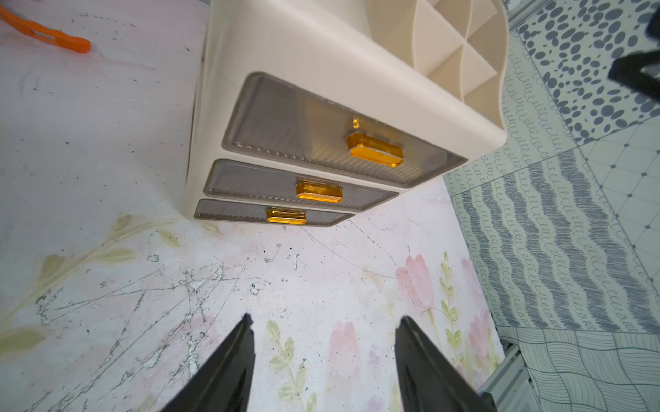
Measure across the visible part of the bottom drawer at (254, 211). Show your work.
Physical size ≈ 18.7 cm
Edge pixels: (196, 208), (348, 218)
Size in the image = √((348 - 196)² + (218 - 208)²) = 152 px
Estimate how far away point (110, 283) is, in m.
0.216
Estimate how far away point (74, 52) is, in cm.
25.8
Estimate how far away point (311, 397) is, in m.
0.280
